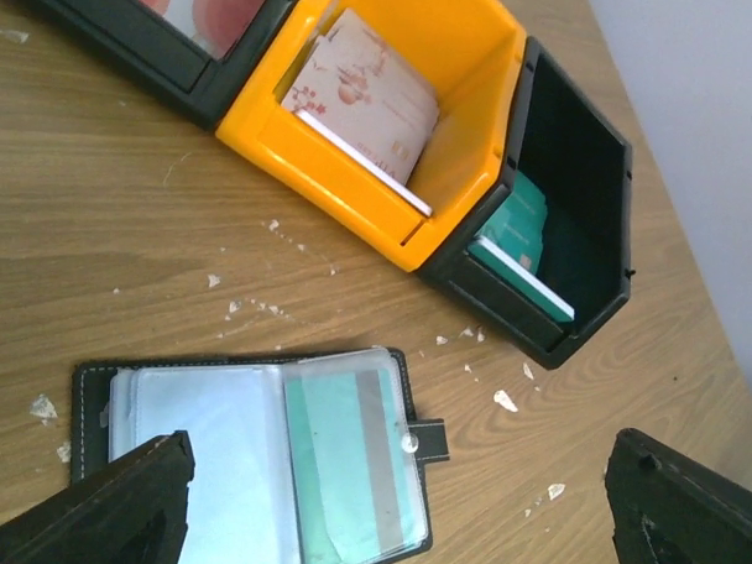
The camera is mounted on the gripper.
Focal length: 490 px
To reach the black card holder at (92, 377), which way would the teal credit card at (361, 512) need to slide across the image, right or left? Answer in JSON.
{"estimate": "left"}

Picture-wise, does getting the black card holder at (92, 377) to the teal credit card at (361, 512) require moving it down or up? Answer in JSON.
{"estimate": "down"}

